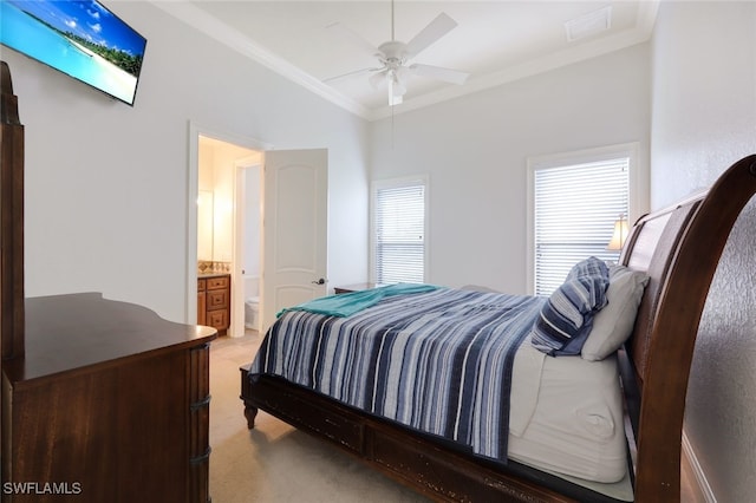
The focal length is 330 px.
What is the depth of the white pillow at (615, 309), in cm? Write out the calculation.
Edges: (631, 268), (599, 361)
Physical size: about 38.1 cm
Size in the image = sqrt((631 - 599)^2 + (361 - 268)^2) = 98 px
Distance = focal length * physical size / size in the image = 330 * 38.1 / 98 = 128.3 cm
